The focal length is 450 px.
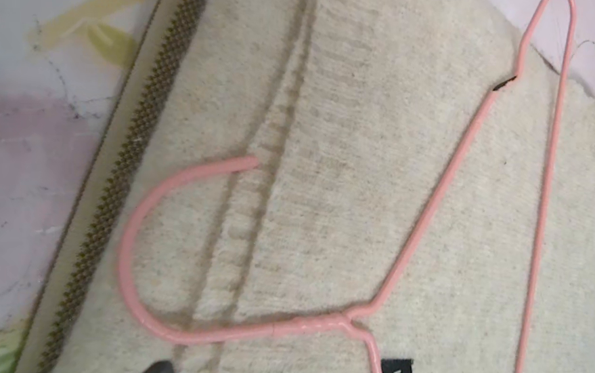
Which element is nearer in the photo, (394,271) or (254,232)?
(254,232)

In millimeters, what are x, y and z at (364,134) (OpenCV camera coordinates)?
(29, -21, 195)

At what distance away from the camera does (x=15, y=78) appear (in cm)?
16.7

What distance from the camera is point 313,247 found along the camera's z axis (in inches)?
7.51

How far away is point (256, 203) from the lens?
0.591ft

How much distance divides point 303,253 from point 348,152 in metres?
0.04

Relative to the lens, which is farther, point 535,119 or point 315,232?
point 535,119

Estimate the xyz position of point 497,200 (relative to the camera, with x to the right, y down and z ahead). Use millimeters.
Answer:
(112, 8, 242)

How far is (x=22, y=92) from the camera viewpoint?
16.8cm

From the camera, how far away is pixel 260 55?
176 mm

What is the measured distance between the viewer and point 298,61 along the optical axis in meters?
0.18

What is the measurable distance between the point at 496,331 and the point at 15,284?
218 mm

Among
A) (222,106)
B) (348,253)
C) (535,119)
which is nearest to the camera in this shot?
(222,106)

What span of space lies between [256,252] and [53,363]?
0.07m

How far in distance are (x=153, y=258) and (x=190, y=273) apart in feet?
0.04

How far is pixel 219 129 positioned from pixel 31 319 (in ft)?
0.27

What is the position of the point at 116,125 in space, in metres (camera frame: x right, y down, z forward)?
(-0.062, -0.022, 0.180)

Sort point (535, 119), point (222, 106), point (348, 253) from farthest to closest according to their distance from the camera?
point (535, 119)
point (348, 253)
point (222, 106)

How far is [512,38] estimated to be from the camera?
0.783ft

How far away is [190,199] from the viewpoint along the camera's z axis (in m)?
0.17

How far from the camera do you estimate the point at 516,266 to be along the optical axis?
0.835 ft

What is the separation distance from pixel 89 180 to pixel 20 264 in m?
0.03
